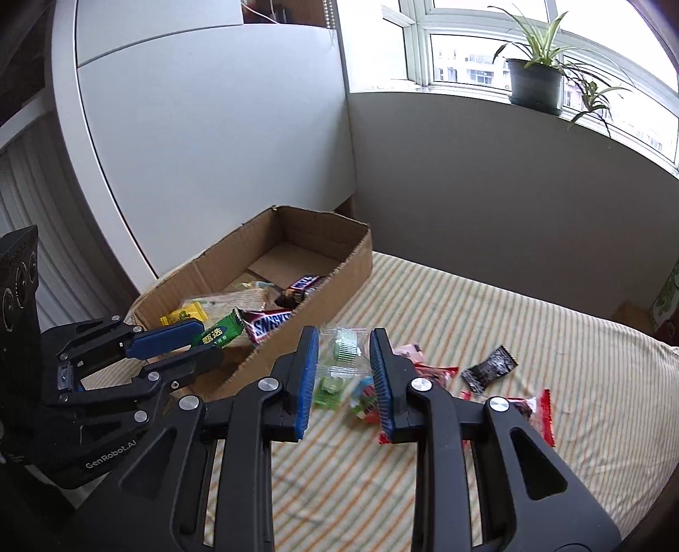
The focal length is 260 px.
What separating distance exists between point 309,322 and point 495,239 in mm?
610

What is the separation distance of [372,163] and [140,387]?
72.9cm

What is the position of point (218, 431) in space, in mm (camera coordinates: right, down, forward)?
(-38, 51, 63)

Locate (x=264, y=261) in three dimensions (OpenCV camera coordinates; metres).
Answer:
(-0.104, -0.010, 0.352)

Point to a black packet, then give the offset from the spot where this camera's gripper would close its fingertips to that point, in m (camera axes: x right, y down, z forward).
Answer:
[488,370], offset (0.129, 0.052, 0.060)

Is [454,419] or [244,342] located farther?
[244,342]

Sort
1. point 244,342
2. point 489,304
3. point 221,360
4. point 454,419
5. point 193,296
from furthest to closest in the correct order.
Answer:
point 193,296, point 489,304, point 244,342, point 221,360, point 454,419

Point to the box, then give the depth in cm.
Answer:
[340,272], 23.5 cm

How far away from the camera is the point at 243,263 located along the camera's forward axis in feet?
1.111

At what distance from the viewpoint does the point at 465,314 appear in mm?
249

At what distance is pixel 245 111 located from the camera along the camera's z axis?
15.28 inches

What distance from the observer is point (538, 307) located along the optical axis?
233mm

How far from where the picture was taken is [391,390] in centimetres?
7.7

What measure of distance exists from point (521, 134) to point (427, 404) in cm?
62.3

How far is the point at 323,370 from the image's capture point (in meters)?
0.116

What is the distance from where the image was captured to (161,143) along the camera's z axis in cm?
28.5

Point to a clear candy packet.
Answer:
(345, 350)

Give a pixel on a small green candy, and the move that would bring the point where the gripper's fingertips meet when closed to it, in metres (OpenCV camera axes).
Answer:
[329,389], offset (-0.010, 0.067, 0.078)

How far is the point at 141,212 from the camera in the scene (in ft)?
0.960

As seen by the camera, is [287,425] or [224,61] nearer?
[287,425]

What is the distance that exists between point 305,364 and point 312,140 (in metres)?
0.577
